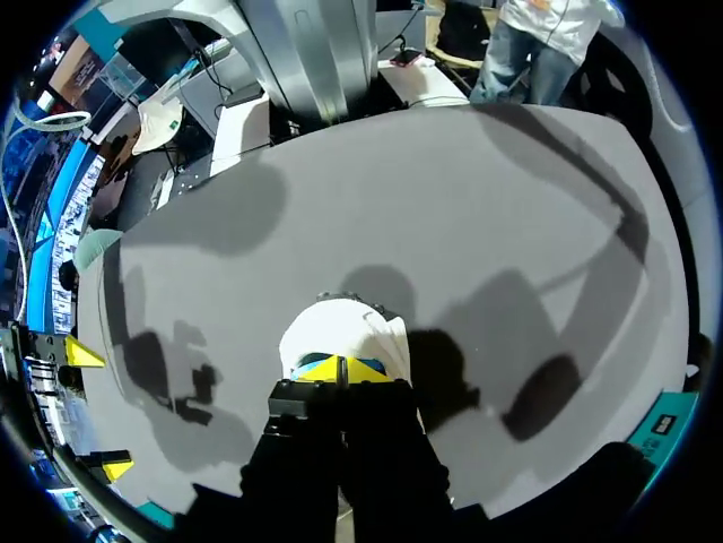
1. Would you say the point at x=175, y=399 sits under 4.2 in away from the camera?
no
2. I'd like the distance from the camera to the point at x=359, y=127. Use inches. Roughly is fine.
11 in
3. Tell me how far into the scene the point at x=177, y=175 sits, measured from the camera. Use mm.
1421 mm
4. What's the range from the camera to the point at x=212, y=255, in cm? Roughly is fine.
27 cm
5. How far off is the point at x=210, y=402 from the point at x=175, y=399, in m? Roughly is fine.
0.08 m
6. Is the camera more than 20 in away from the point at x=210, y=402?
no
